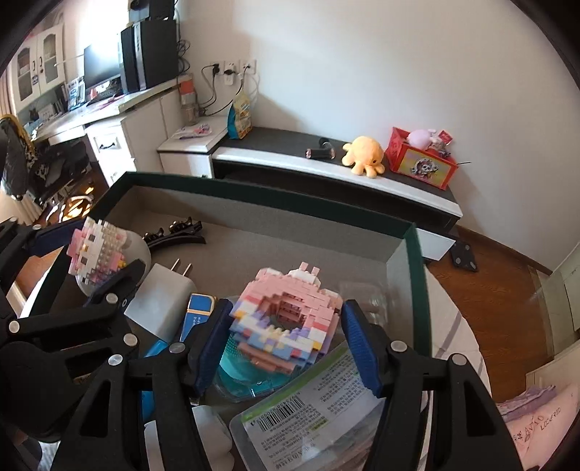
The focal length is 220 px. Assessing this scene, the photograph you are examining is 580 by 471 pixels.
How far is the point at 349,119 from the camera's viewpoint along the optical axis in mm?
953

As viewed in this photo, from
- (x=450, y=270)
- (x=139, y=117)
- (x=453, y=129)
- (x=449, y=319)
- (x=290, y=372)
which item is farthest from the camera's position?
(x=450, y=270)

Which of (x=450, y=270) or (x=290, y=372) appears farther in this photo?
(x=450, y=270)

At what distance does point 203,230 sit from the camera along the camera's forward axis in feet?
0.66

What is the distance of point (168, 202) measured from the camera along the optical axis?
0.19m

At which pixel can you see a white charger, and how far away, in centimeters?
(160, 303), 13.4 centimeters

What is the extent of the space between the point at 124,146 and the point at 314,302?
987mm

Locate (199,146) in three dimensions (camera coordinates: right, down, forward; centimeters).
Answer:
(-36.9, -43.5, 83.7)

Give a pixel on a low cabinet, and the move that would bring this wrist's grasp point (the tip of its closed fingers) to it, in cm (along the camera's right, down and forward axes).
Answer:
[326, 163], offset (16.6, -38.7, 73.7)

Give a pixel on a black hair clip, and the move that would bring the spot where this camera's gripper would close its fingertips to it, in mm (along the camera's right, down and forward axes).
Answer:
(174,233), offset (-103, -50, 57)

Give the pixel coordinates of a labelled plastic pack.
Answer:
(307,412)

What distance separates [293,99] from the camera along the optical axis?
3.054 ft

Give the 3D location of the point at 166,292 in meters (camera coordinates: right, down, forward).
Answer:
(-0.084, 0.031, 0.139)

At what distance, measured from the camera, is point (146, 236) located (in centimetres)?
17.9

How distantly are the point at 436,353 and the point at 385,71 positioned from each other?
1.12 m

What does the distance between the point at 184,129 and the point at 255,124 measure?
1.243ft

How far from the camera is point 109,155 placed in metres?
0.72

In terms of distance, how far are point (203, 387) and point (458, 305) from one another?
1.35 metres

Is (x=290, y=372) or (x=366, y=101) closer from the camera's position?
(x=290, y=372)

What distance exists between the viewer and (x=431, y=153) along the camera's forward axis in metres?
0.81

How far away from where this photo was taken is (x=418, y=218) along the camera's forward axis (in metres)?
0.88
